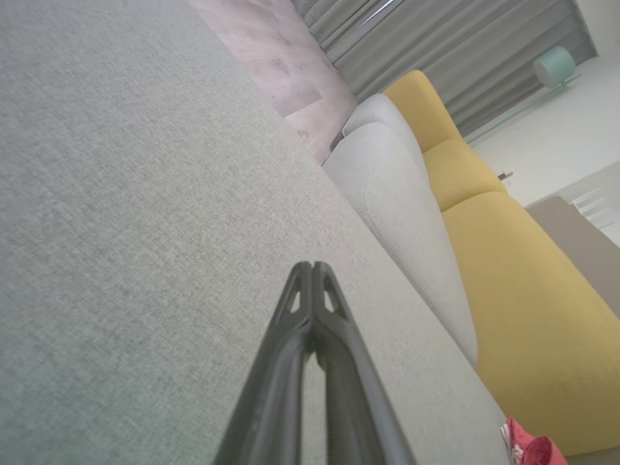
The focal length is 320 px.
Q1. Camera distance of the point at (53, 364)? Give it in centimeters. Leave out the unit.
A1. 10.7

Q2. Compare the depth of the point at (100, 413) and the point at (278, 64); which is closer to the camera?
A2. point at (100, 413)

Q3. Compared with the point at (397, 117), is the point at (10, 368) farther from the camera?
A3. no

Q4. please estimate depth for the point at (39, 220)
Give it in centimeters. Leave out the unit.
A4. 12.4

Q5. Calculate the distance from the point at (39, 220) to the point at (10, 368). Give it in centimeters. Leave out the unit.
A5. 5.7

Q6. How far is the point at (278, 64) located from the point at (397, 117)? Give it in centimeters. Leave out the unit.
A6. 81.9

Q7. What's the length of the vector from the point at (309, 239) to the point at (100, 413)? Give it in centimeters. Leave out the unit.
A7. 19.0

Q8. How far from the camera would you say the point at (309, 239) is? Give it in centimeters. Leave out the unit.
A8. 27.4

